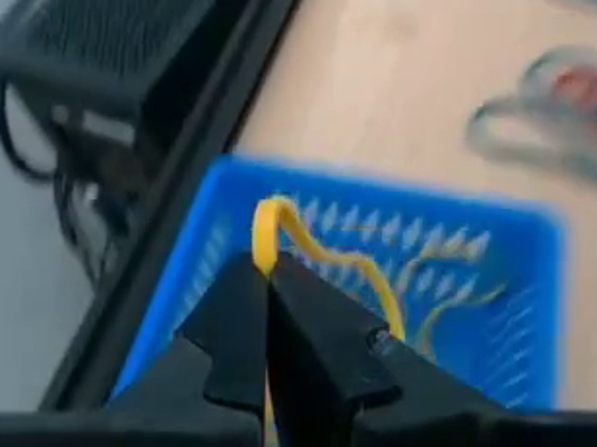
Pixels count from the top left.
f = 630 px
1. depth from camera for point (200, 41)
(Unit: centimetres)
Roughly 73.7 centimetres.
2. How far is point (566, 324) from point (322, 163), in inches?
About 4.4 inches, straight-line.
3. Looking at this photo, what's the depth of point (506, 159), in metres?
Point (506, 159) sits about 0.277 metres away.
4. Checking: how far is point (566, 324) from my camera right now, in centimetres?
I'd say 24.0 centimetres.
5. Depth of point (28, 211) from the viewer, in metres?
1.303 metres, roughly.
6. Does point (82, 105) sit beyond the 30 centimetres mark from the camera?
yes
